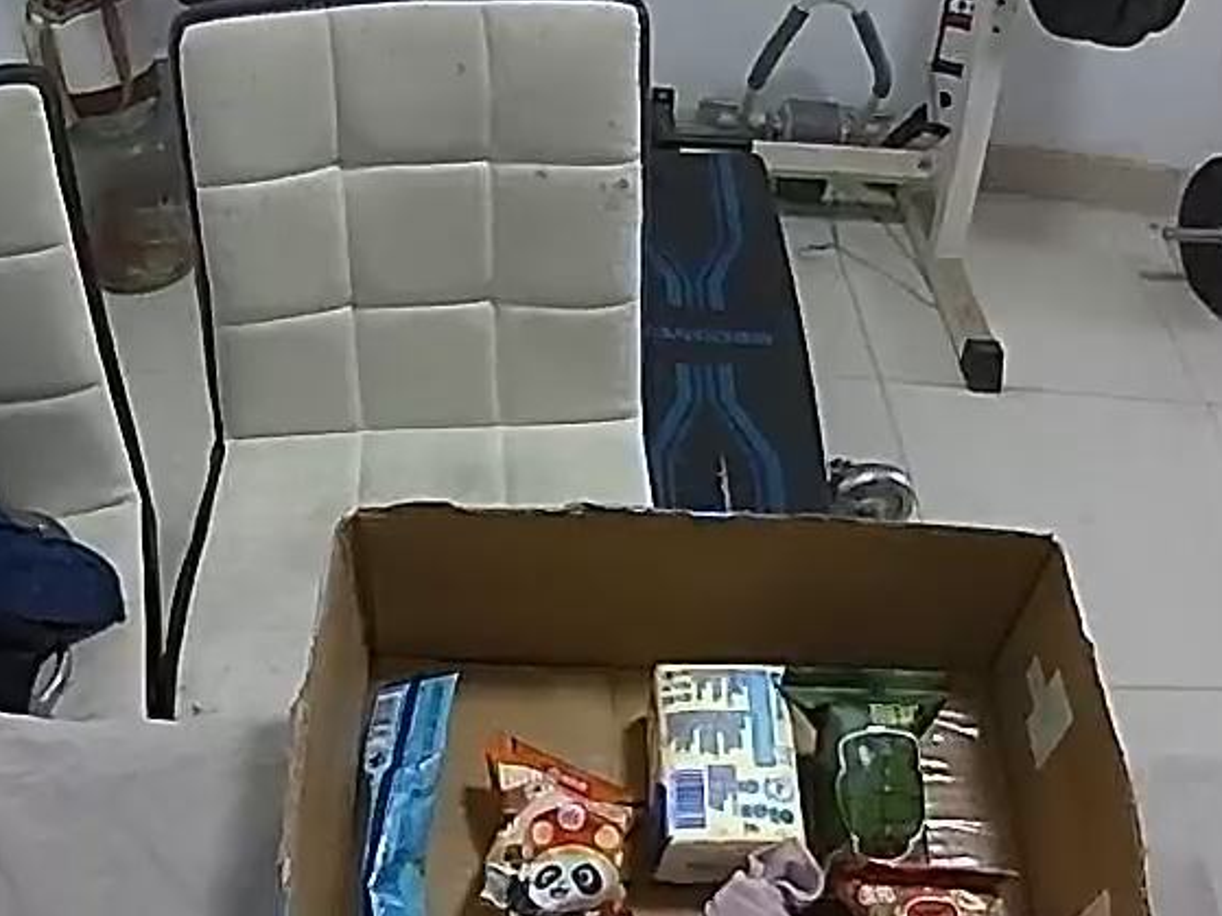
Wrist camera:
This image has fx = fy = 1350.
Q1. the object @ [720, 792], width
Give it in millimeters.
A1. approx. 64mm

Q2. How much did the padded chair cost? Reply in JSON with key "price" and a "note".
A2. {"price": null, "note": "The photo can't show what the chair cost."}

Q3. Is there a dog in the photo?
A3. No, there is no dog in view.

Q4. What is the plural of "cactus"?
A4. Cacti or cactuses

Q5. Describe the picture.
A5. An open cardboard box holding several packaged items stands in front of pale padded chairs, with exercise equipment on a tiled floor behind.

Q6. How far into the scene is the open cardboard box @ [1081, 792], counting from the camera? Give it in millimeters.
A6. approx. 526mm

